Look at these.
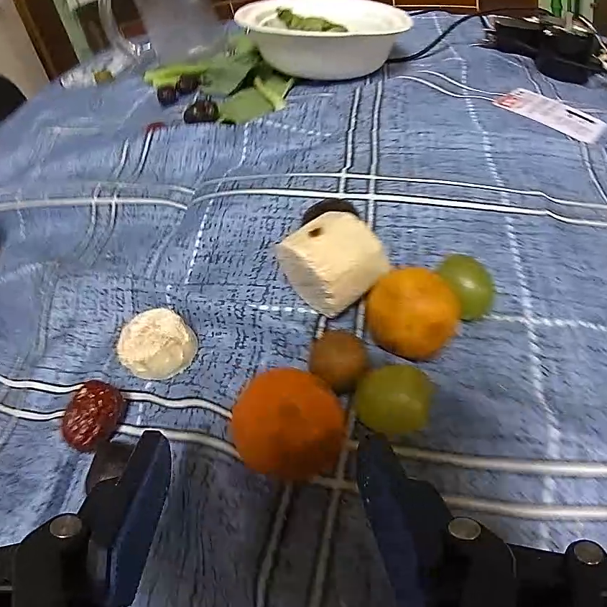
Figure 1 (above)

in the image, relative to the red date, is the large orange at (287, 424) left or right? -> Right
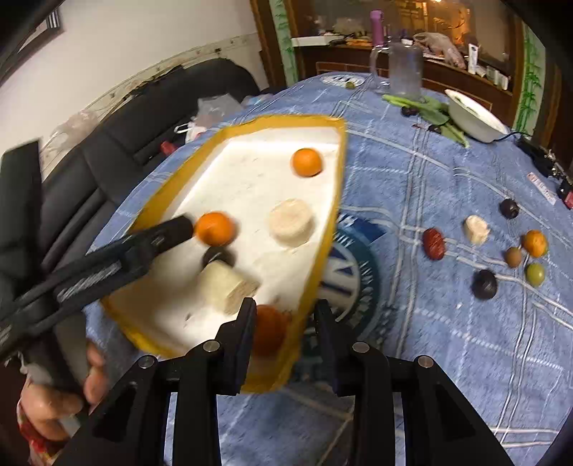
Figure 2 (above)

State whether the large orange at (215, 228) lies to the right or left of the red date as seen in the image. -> Left
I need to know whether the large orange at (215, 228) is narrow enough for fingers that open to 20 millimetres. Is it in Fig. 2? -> No
